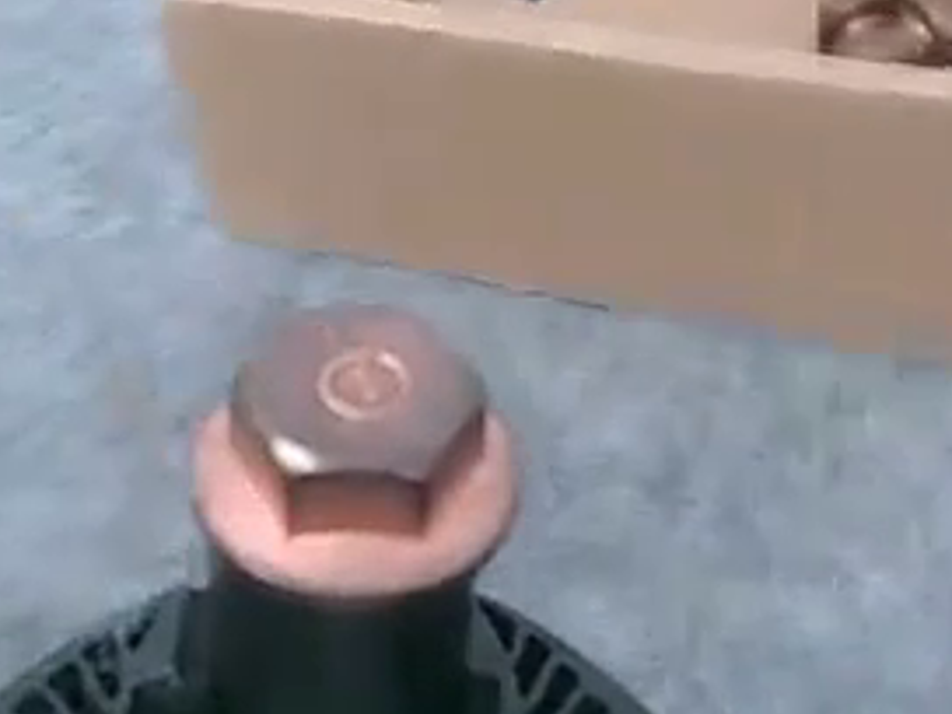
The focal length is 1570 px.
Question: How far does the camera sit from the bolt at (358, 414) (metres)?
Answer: around 0.109 m

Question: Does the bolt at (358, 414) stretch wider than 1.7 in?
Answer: nope

